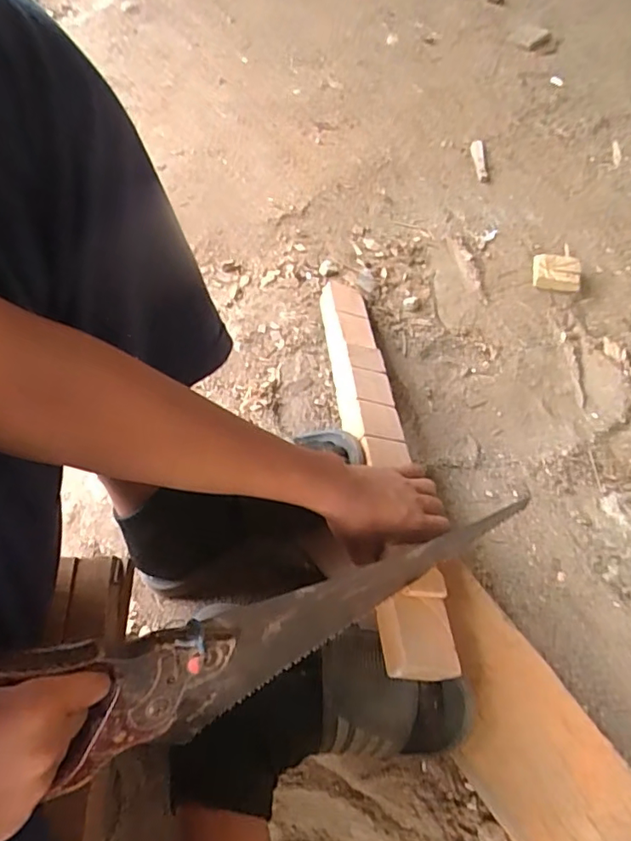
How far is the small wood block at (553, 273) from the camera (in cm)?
78.2
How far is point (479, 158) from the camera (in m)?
0.910
